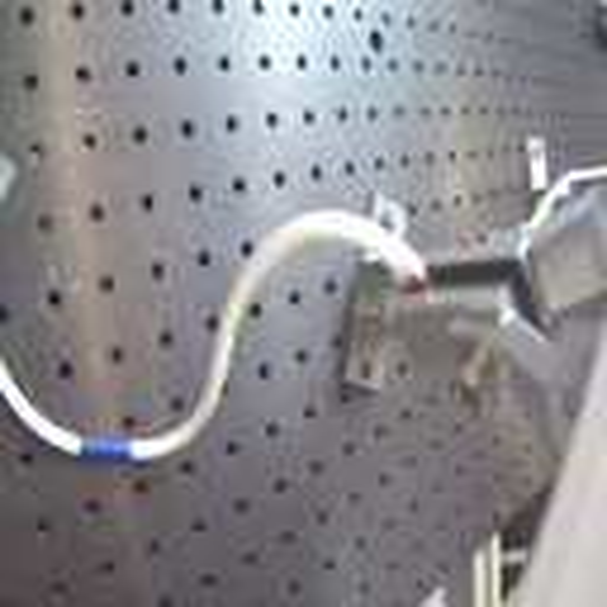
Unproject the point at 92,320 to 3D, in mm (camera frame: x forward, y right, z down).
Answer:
(210, -97, 4)

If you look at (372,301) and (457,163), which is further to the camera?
(457,163)

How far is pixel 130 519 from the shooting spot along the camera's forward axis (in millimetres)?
219

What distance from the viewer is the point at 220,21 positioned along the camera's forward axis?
0.244 m

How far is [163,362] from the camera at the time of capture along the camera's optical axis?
0.754 ft

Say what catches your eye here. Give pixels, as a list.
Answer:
- cable [267, 248]

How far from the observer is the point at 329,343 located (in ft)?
0.936

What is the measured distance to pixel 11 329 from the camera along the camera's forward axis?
0.189 m

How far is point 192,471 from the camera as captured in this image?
9.47 inches

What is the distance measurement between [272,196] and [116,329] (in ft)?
0.321

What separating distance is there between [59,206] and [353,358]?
0.567 ft

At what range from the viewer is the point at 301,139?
0.896ft

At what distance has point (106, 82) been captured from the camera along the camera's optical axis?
0.211m

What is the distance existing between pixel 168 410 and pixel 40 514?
72 mm

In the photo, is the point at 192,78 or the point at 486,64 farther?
the point at 486,64

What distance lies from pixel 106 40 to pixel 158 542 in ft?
0.619

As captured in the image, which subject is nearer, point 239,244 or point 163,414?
point 163,414

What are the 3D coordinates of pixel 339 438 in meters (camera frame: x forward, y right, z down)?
(0.290, 0.018, 0.058)
